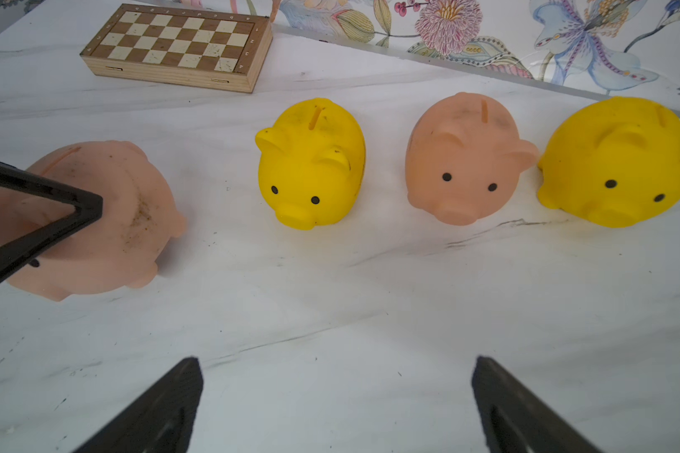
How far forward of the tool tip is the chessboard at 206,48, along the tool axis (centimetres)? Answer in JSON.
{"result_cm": 38.4}
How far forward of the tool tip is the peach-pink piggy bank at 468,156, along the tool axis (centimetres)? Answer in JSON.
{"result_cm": 16.2}
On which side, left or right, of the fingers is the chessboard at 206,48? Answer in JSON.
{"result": "left"}
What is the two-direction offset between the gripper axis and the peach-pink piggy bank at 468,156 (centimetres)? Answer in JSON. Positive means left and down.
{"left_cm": -10.6, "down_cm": -2.7}
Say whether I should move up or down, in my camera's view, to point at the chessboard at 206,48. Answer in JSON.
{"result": "up"}
